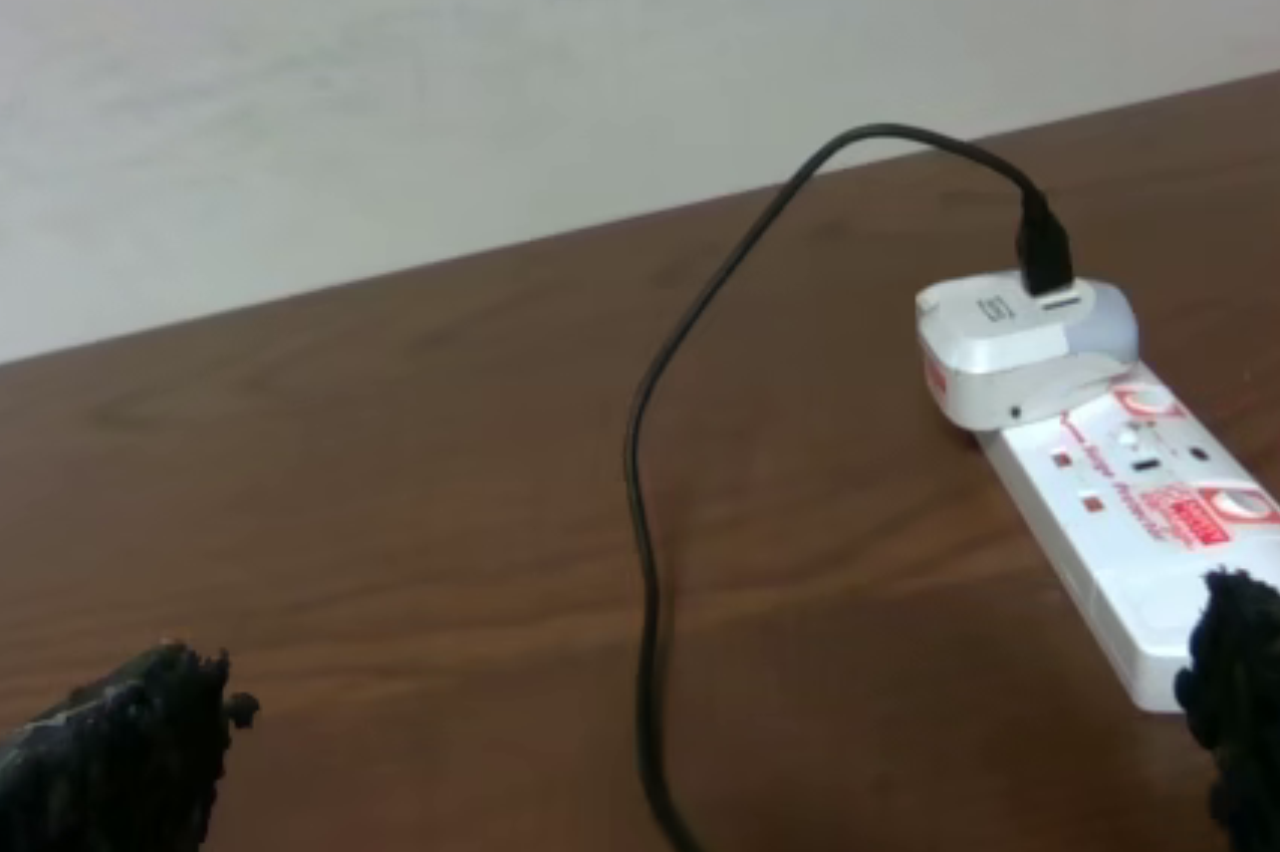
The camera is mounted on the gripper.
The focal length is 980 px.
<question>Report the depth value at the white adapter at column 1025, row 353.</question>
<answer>Around 32.7 centimeters.</answer>
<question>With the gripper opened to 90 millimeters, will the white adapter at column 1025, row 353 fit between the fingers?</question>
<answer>yes</answer>
